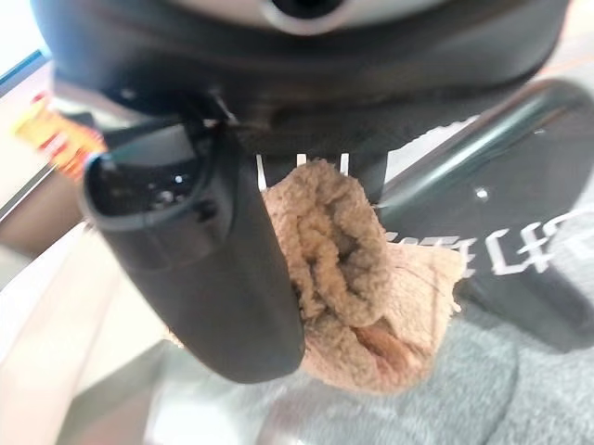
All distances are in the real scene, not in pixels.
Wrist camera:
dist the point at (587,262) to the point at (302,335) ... 138 millimetres
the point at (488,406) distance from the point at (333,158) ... 128 millimetres
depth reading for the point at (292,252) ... 82 millimetres
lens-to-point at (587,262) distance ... 125 millimetres
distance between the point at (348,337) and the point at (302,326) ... 14 millimetres
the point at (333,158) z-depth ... 90 millimetres
